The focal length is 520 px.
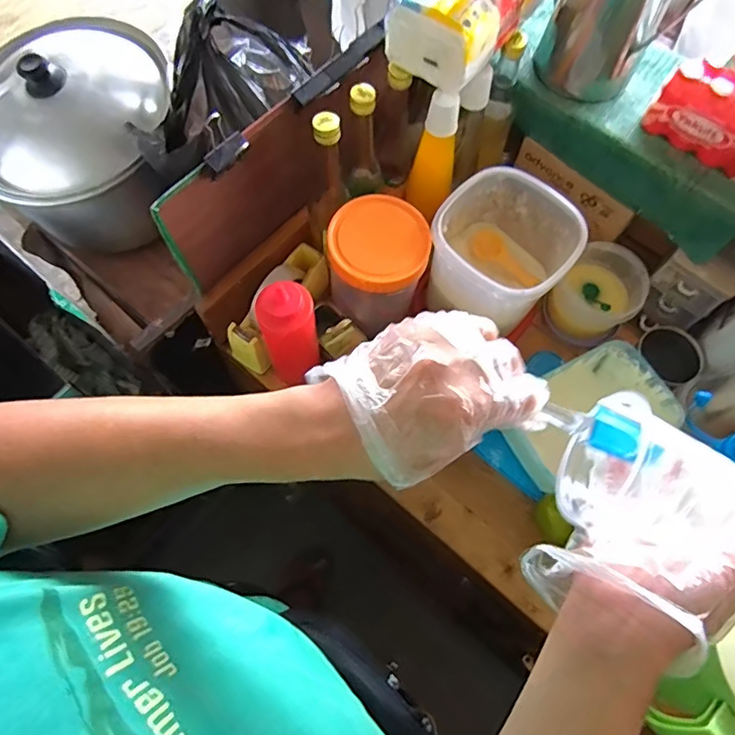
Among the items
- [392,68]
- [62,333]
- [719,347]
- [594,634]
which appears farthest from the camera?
[62,333]

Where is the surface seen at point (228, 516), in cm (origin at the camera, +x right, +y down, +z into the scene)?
(-38.6, 41.3, 144.6)

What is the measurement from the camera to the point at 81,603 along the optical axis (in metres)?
0.285

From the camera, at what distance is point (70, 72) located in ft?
2.448

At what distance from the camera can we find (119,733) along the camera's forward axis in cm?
25.1

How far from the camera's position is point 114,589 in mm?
310

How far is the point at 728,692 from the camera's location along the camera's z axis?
413 millimetres

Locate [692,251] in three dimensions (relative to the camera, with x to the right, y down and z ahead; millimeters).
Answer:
(417, -149, 672)

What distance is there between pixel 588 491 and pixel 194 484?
26.4 centimetres

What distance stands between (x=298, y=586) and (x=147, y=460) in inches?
48.44

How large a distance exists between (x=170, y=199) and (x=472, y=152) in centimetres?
41.5

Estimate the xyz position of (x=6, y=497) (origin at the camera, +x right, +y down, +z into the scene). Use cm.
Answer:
(-21.1, 7.6, 30.5)

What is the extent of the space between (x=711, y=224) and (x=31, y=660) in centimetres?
76.6

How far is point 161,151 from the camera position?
0.716 metres

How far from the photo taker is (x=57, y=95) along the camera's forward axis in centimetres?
74.5

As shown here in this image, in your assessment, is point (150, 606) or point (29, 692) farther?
point (150, 606)

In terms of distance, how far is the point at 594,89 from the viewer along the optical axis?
0.682 metres

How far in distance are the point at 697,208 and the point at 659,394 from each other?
0.234m

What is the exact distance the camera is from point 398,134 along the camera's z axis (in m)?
0.722

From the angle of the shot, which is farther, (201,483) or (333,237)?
(333,237)

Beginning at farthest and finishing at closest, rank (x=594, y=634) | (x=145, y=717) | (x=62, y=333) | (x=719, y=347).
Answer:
(x=62, y=333)
(x=719, y=347)
(x=594, y=634)
(x=145, y=717)

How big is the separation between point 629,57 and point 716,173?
17.6 cm
